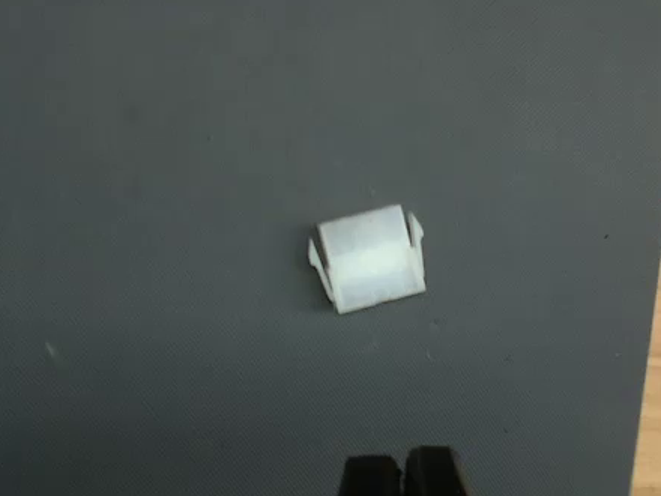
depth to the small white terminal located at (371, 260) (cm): 24.1
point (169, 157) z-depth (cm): 24.3
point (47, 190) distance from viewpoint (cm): 24.0
